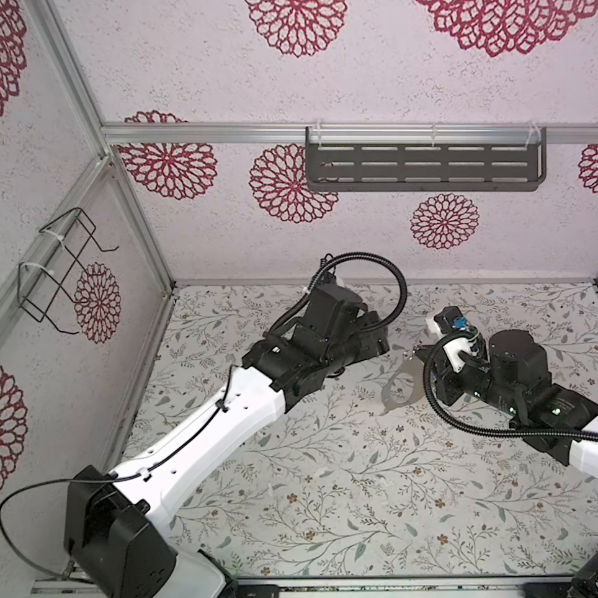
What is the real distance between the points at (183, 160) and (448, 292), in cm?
70.9
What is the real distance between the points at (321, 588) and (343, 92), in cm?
91.1
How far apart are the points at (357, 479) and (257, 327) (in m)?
0.46
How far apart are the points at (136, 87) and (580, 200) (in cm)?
98.8
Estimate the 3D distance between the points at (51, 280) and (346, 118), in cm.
62.0
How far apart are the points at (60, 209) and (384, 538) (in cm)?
84.1
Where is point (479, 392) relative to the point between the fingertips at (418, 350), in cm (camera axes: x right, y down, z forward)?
7.3, 5.4, -11.3
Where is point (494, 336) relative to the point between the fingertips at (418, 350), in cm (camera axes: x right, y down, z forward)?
8.0, -2.6, -16.5
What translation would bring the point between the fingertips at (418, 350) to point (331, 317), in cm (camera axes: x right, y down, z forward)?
-12.9, -5.1, -19.5
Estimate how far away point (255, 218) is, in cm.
112.7
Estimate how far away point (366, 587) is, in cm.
79.0
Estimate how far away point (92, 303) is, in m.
0.95
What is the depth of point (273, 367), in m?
0.54
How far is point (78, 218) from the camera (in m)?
0.85
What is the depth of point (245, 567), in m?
0.80
